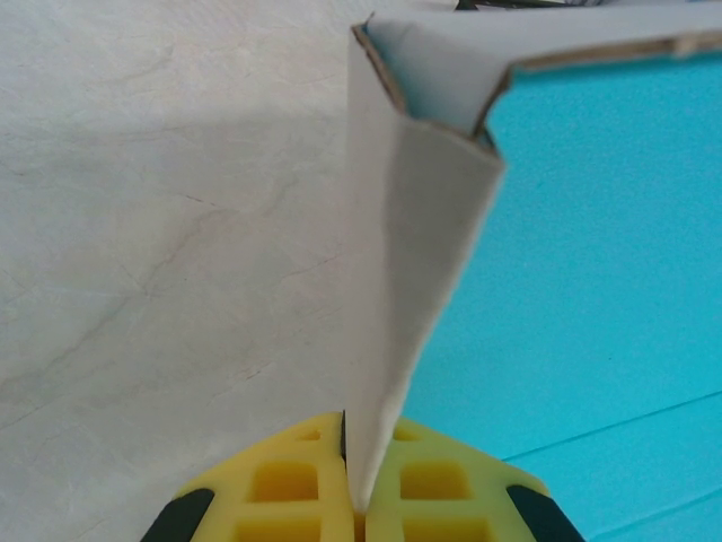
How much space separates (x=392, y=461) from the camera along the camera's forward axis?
69mm

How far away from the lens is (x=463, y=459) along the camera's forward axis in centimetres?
6.9

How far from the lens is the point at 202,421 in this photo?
212mm

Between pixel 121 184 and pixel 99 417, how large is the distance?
0.13 meters

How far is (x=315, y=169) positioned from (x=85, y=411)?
0.20 metres

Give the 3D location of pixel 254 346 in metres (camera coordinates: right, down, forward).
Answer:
(-0.054, 0.040, 0.239)

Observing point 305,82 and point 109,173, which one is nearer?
point 109,173

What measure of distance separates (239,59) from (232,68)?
1.3 centimetres

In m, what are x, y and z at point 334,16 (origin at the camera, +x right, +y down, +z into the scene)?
(-0.019, -0.242, 0.417)

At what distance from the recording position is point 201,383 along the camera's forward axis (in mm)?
221

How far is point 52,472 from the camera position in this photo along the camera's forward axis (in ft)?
0.60

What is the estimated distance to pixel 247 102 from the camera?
325mm

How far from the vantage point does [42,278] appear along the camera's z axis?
21.9 centimetres

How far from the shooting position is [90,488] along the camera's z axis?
0.609ft

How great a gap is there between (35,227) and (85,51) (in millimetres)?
144

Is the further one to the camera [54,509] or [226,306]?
[226,306]

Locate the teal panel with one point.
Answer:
(598,282)

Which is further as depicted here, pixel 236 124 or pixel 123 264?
pixel 236 124
